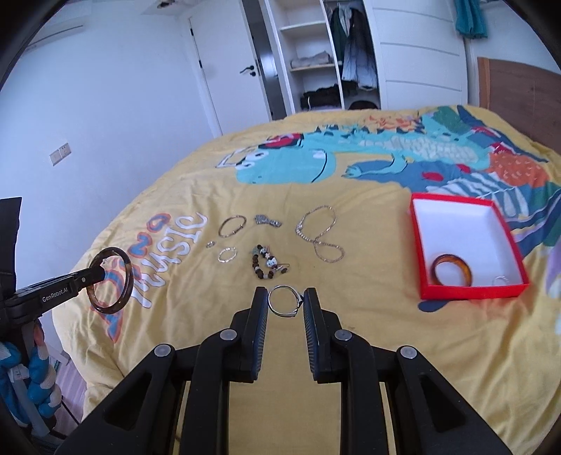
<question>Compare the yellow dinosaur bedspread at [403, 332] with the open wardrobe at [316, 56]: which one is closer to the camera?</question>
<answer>yellow dinosaur bedspread</answer>
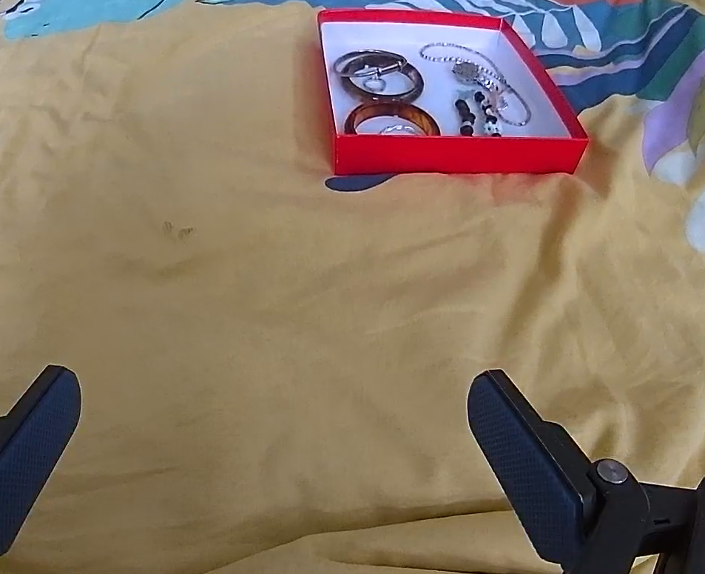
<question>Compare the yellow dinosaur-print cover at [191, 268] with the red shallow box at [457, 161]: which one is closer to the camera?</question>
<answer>yellow dinosaur-print cover</answer>
